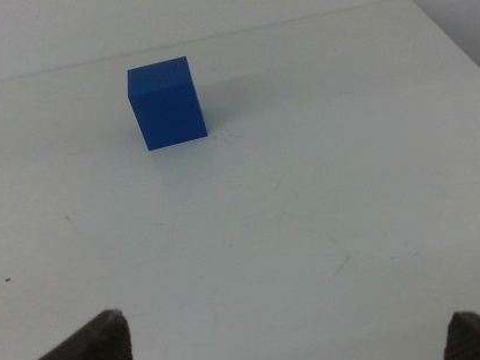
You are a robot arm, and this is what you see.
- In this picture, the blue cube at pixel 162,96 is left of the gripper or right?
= left
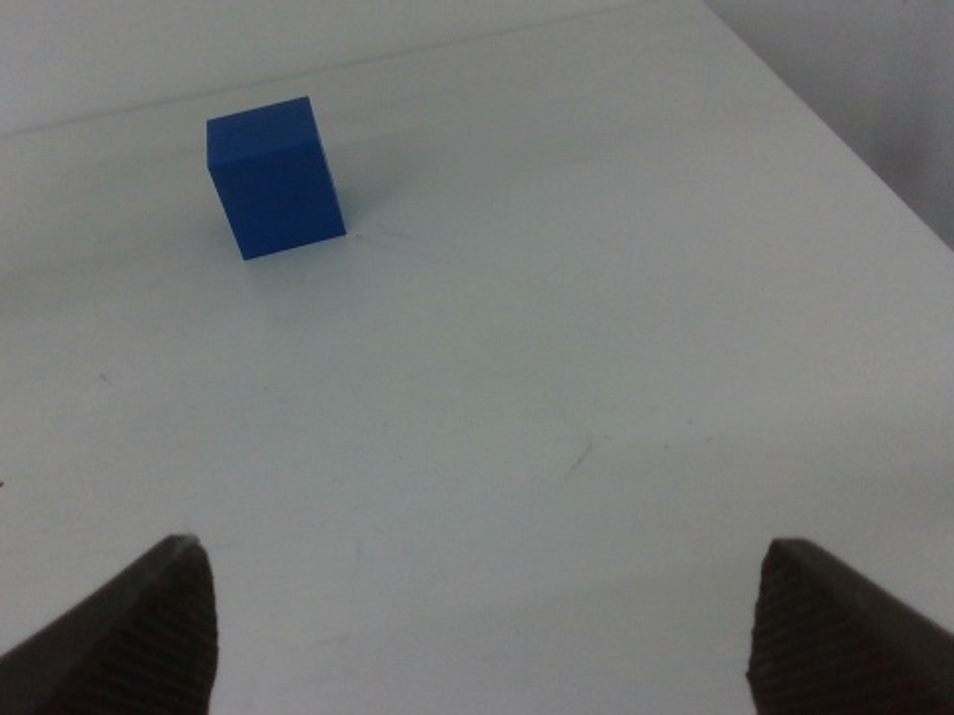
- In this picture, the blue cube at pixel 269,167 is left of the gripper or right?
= left
